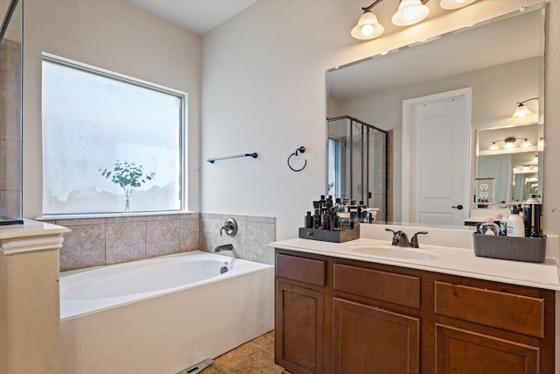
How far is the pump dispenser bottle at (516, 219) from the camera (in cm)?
137.6
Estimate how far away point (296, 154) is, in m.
2.365
